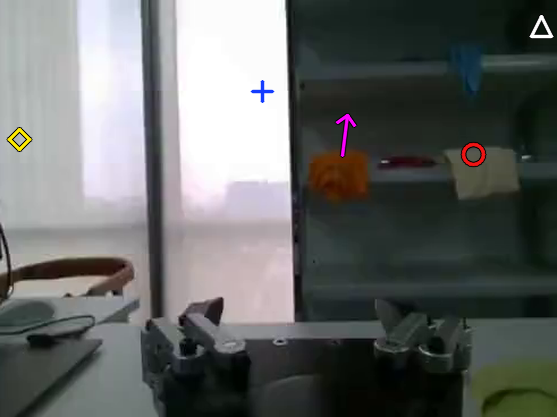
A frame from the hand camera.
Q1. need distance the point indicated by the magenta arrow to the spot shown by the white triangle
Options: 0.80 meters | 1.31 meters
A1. 0.80 meters

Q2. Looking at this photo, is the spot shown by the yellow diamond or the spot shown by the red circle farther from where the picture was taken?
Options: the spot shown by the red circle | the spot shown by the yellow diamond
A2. the spot shown by the yellow diamond

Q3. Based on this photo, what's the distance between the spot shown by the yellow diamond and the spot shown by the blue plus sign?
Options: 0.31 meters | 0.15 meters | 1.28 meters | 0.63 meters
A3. 1.28 meters

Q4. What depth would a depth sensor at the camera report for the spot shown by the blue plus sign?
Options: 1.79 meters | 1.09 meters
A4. 1.79 meters

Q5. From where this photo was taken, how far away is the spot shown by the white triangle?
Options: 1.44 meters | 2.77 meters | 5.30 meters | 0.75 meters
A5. 1.44 meters

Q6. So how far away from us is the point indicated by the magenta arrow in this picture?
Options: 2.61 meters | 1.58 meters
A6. 1.58 meters

